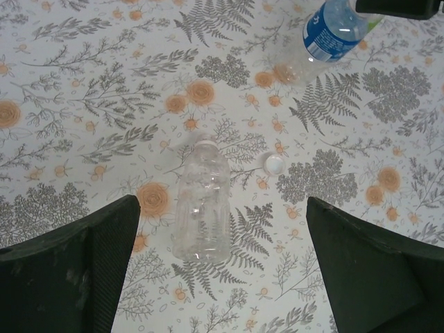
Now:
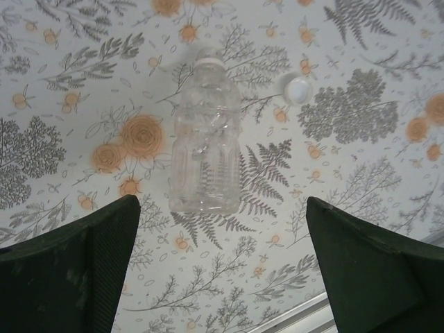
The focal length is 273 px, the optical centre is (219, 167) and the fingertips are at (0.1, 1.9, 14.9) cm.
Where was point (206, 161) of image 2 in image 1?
[203, 220]
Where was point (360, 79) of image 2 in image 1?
[322, 156]
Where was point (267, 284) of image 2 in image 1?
out of view
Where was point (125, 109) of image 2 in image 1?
[140, 178]
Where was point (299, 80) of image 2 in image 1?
[274, 157]
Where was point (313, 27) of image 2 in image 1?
[282, 120]
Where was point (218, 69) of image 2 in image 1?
[212, 148]
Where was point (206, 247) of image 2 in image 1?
[202, 298]
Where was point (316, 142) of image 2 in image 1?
[292, 205]
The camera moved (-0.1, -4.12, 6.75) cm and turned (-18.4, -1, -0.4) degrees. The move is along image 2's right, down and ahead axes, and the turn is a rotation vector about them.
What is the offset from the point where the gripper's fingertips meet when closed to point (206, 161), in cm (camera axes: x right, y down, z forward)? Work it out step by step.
In image 1: (203, 220)
Lens distortion: small
With the camera's turn undone = (203, 220) rotated by (18.4, 1, 0.4) degrees = (208, 131)
Disparity in y = 131 - 161 = -30 px
Pixels from centre = 131 - 167 = -36 px
Depth = (focal length × move down - pixels from centre × move ahead) / disparity = (273 × (-4.12) - (-36) × 6.75) / (-30) = (-1124.76 - (-243)) / (-30) = -881.76 / (-30) = 29.4 cm
Right of the camera = (x - centre x) × depth / focal length = (206 - 219) × 29.4 / 273 = -1.4 cm
Down from the camera = (y - centre y) × depth / focal length = (161 - 167) × 29.4 / 273 = -0.6 cm
From the fingertips = (right, down, depth) - fingertips = (-1.4, -0.6, 29.4) - (0.1, 1.9, 14.9) = (-1.5, -2.5, 14.5) cm
Would closing now pinch that exact spot? no
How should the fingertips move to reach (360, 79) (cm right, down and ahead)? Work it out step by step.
In image 1: (322, 156)
Lens distortion: small
With the camera's turn undone = (322, 156) rotated by (18.4, 1, 0.4) degrees = (335, 64)
Disparity in x = 335 - 360 = -25 px
Pixels from centre = 335 - 219 = 116 px
Depth = (focal length × move right - pixels from centre × move ahead) / disparity = (273 × (-0.1) - 116 × 6.75) / (-25) = (-27.3 - 783) / (-25) = -810.3 / (-25) = 32.4 cm
Right of the camera ≈ 17.0 cm
Down from the camera ≈ -10.5 cm
From the fingertips = (right, down, depth) - fingertips = (17.0, -10.5, 32.4) - (0.1, 1.9, 14.9) = (16.9, -12.4, 17.5) cm
Would closing now pinch that exact spot? no
